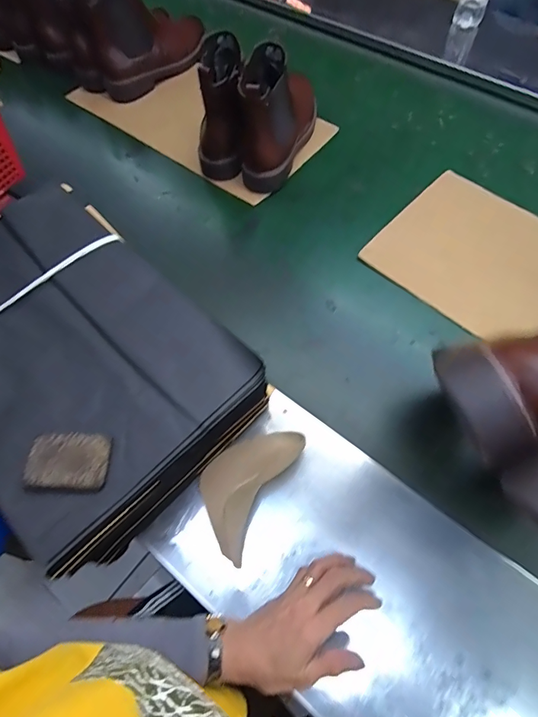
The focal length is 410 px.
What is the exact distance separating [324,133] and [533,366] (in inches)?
25.98

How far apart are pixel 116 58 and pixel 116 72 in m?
0.023

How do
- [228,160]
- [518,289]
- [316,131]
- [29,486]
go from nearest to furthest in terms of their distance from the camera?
1. [29,486]
2. [518,289]
3. [228,160]
4. [316,131]

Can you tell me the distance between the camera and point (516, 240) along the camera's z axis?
601 mm

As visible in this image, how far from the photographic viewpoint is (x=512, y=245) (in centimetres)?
60.3

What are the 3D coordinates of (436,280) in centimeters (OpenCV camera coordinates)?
(26.0, -12.1, 64.0)

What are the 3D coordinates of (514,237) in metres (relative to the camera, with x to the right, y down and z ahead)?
(0.356, -0.175, 0.601)

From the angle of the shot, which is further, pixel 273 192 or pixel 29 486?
pixel 273 192

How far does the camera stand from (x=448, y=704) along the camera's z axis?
0.376 m

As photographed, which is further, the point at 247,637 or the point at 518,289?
the point at 518,289

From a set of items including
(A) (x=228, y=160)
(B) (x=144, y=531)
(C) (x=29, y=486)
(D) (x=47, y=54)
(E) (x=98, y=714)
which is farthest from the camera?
(D) (x=47, y=54)

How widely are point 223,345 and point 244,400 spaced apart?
74mm

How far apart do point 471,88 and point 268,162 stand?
49.0cm

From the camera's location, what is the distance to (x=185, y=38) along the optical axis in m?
0.829

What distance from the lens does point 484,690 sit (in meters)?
0.376

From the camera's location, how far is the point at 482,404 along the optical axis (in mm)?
263

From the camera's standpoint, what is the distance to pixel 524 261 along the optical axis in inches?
23.63

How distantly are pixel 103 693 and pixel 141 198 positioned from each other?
0.664 metres

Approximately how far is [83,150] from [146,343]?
0.575 m

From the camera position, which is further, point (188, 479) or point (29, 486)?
point (188, 479)

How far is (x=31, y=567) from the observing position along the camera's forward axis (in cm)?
116.8

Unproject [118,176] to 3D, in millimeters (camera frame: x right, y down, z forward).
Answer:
(-263, -317, 721)

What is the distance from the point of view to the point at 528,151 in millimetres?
729
